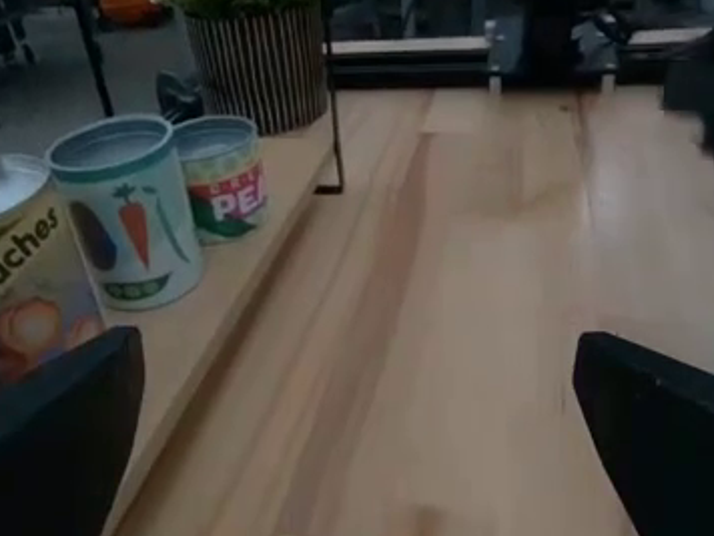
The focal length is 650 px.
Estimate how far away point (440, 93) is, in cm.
68.9
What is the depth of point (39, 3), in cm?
371.0
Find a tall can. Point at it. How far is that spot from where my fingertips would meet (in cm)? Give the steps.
Where the fingertips would meet: at (375, 366), depth ~ 11.0 cm
Tall can: at (215, 139), depth ~ 39.7 cm
Forward = object depth - fingertip depth = 39.7 - 11.0 = 28.7 cm
Right of the fingertips ~ -7.1 cm
Down from the fingertips ~ -8.8 cm
Straight-line distance = sqrt(forward**2 + right**2 + down**2) = sqrt(28.7**2 + (-7.1)**2 + (-8.8)**2) = 30.8 cm
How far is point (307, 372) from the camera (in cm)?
35.7
